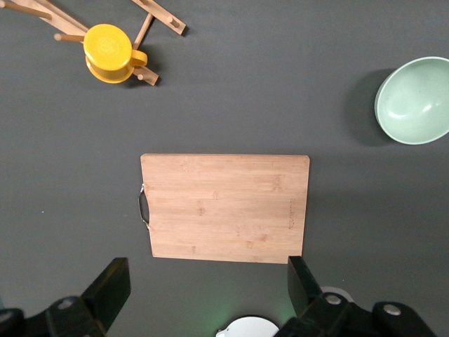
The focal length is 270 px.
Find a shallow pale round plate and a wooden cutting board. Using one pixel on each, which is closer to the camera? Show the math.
Shallow pale round plate: at (412, 98), depth ~ 46.4 cm
Wooden cutting board: at (220, 207), depth ~ 55.9 cm
Depths: 46.4 < 55.9
Closer: shallow pale round plate
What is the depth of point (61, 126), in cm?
55.2
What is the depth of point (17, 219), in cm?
63.4
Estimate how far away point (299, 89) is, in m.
0.487
